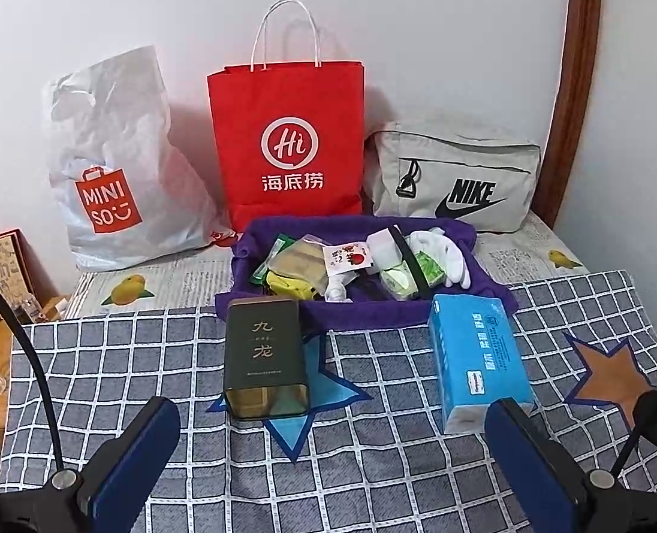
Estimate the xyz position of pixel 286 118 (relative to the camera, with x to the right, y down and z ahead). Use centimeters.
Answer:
(-6.1, -21.9, 51.2)

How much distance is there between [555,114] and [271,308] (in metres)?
0.784

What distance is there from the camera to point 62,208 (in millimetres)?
457

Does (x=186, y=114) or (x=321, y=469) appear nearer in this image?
(x=321, y=469)

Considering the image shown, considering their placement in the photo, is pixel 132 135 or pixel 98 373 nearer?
pixel 98 373

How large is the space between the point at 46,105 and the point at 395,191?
55.2 centimetres

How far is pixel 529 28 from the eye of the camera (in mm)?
574

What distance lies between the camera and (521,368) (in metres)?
0.329

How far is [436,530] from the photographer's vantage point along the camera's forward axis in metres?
0.254

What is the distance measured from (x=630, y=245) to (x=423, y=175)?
1.566 ft

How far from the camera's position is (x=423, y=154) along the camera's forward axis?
1.900ft

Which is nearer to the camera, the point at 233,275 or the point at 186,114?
the point at 233,275

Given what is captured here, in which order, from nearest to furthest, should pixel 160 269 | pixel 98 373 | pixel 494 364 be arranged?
pixel 494 364 → pixel 98 373 → pixel 160 269

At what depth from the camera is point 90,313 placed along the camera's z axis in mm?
461

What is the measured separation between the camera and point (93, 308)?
470 millimetres

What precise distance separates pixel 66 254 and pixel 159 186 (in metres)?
0.459

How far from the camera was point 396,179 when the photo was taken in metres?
0.598

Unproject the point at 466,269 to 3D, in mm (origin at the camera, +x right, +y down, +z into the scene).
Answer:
(190, 2, 486)

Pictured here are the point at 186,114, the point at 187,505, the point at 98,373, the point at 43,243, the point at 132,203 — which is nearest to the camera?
the point at 187,505

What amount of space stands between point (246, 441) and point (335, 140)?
1.416 feet

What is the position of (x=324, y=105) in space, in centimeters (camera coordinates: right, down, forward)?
(-0.6, -23.8, 50.5)

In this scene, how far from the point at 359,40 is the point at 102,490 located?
700mm

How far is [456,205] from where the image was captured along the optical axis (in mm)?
597
